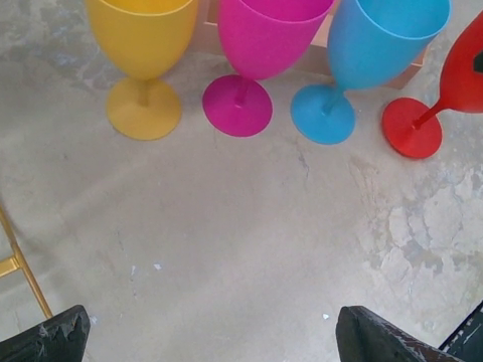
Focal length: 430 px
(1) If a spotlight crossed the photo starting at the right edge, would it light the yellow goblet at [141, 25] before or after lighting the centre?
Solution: after
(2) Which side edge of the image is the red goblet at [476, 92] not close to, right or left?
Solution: left
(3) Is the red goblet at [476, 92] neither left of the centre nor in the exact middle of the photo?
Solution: yes
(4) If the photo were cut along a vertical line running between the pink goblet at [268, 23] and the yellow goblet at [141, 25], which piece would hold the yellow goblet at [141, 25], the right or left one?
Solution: left
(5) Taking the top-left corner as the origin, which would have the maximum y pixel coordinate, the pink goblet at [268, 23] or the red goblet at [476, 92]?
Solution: the red goblet
